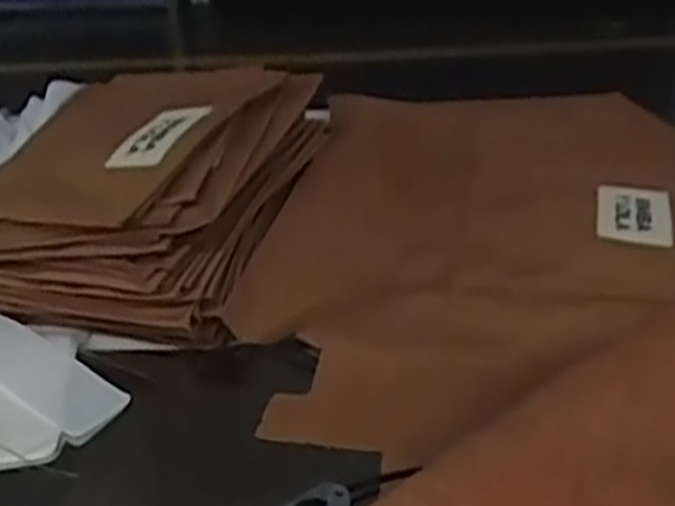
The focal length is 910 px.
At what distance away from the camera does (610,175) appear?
558 mm

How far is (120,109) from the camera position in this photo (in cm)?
58.0

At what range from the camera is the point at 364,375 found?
1.608ft

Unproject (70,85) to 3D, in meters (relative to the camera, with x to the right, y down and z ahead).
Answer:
(-0.182, -0.114, 0.621)

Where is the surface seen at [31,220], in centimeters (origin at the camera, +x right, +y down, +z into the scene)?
(-16.1, -1.7, 47.7)

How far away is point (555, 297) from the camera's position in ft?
1.63

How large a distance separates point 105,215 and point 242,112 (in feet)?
0.40

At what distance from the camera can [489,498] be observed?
0.988 feet

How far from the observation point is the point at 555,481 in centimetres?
30.1

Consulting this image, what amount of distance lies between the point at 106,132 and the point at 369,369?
8.69 inches

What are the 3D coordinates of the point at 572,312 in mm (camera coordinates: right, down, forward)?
(125, 32, 488)

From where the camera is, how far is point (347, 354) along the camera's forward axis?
0.48 meters

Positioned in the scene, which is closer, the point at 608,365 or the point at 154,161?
the point at 608,365

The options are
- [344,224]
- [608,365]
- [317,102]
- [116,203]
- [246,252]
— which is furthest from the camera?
[317,102]

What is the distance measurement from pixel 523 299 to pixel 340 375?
107 mm

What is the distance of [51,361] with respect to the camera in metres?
0.46

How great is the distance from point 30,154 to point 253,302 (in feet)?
0.51

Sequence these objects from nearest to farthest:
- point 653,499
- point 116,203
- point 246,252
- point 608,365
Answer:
1. point 653,499
2. point 608,365
3. point 116,203
4. point 246,252

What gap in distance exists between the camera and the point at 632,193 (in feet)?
1.81

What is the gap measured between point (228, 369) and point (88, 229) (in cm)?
10.1

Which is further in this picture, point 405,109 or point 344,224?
point 405,109

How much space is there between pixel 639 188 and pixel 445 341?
0.18 metres

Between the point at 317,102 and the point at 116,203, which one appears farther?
the point at 317,102
